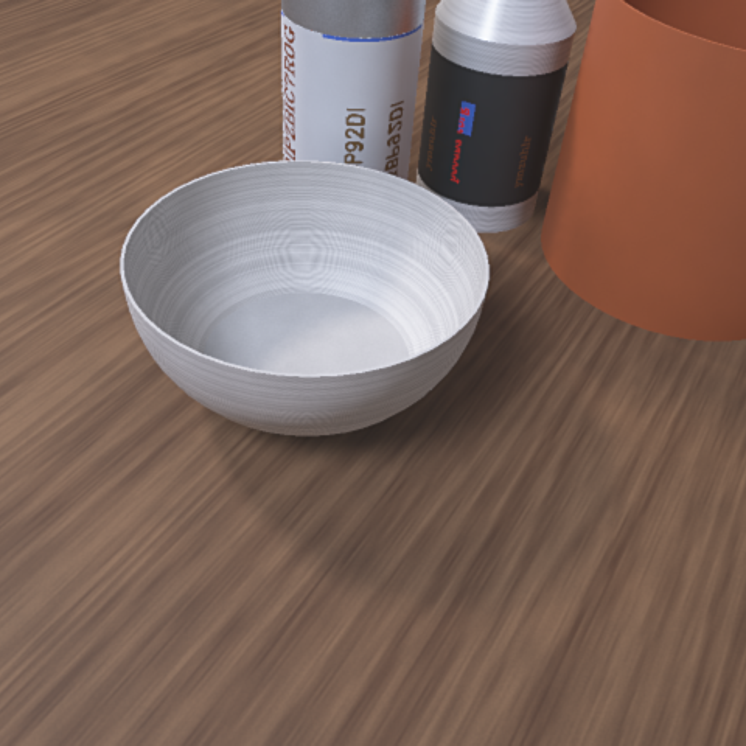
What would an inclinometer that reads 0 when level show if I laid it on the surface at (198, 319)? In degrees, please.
46
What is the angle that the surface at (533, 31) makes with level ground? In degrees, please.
55
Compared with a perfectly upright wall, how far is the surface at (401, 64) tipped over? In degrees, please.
0
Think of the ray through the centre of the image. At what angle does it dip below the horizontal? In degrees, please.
43
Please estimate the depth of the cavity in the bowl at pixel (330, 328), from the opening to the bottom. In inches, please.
2
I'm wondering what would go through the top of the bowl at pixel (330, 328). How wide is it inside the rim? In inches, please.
5
